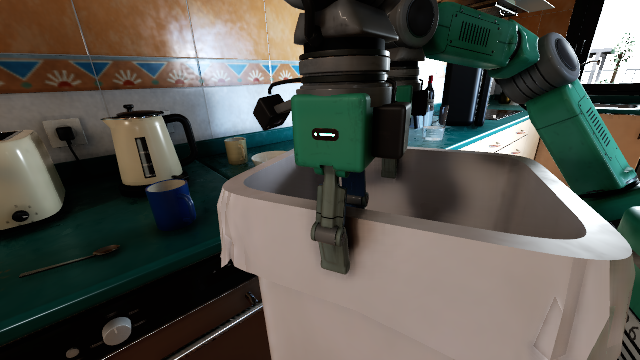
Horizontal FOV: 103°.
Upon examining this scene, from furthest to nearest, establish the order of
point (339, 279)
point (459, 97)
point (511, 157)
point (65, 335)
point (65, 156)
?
point (459, 97), point (65, 156), point (65, 335), point (511, 157), point (339, 279)

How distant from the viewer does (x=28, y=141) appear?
1.864 feet

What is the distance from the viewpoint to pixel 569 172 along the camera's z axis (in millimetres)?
500

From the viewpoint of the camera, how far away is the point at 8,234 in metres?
0.546

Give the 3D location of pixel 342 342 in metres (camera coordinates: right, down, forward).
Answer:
(0.026, 0.186, 0.293)

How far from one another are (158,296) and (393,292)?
0.481 metres

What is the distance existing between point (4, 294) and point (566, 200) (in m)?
0.725

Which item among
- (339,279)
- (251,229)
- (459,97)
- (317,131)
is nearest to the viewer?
(317,131)

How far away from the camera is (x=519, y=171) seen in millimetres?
337

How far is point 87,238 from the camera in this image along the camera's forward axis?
1.706 feet

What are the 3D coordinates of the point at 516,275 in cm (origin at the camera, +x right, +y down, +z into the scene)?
(13.0, 6.3, 16.9)

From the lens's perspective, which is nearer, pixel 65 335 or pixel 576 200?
pixel 576 200

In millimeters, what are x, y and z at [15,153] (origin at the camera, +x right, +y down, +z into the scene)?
(-627, -55, 526)

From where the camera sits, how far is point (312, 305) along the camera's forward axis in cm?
29.3

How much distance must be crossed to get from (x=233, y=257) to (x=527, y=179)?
0.361 m

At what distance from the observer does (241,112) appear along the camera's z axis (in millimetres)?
1159

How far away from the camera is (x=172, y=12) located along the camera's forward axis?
907mm

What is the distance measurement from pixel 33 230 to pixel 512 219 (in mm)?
911

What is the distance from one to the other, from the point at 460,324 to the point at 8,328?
543 mm

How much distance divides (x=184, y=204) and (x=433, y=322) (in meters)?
0.504

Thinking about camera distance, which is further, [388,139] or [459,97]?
[459,97]

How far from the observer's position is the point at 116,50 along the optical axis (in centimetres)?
83.6

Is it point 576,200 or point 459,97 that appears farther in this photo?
point 459,97
